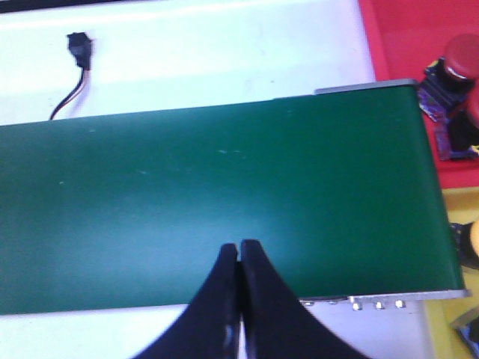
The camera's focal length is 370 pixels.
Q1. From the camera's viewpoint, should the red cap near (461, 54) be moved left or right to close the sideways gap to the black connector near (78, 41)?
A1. Left

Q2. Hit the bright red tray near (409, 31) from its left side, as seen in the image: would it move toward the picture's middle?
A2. No

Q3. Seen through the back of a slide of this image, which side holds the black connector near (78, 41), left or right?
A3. Right

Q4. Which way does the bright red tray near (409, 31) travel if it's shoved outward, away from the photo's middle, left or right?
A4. Right

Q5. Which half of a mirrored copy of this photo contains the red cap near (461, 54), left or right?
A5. Left

